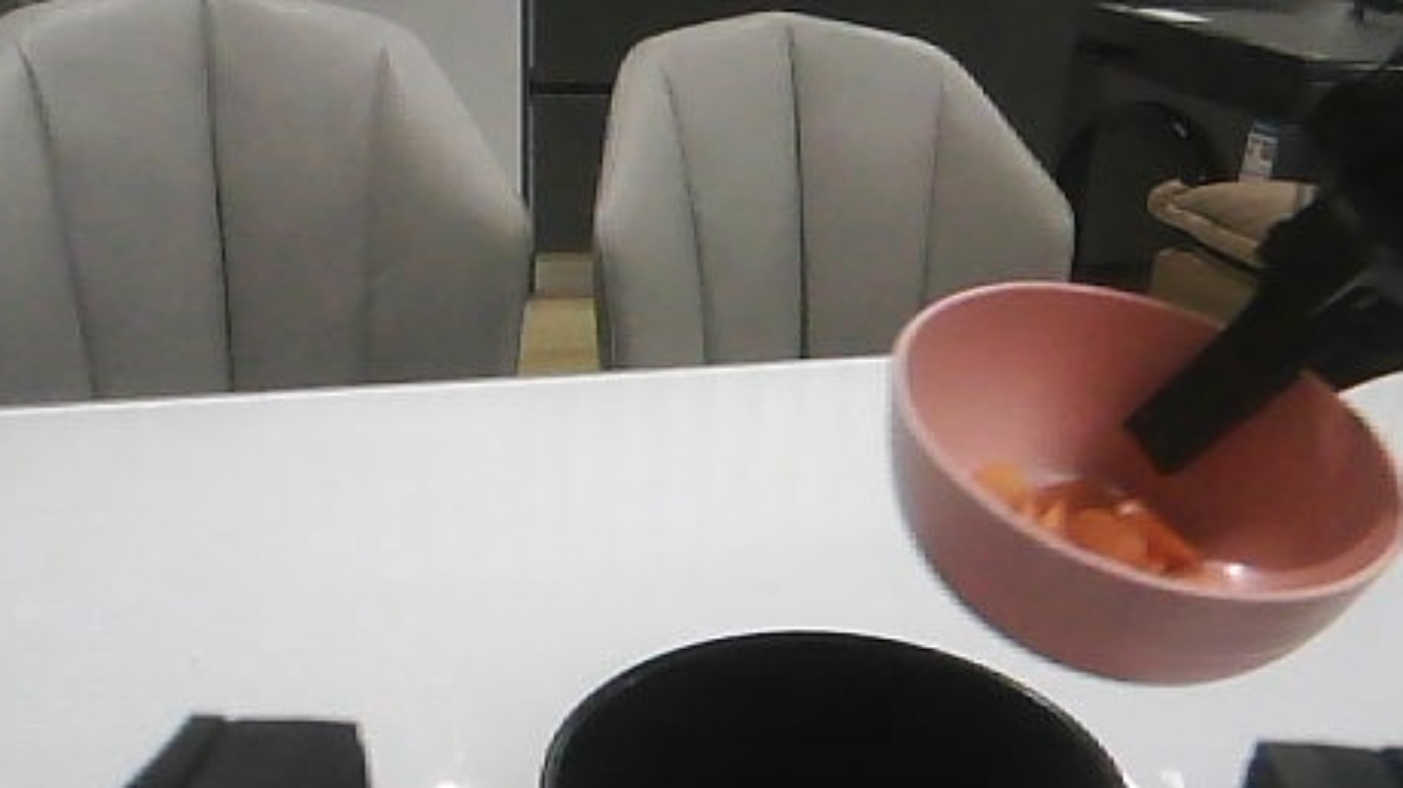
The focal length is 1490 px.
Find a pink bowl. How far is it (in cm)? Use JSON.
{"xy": [1027, 378], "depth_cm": 42.5}
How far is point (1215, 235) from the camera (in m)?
1.88
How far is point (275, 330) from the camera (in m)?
1.31
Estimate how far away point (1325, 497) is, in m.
0.39
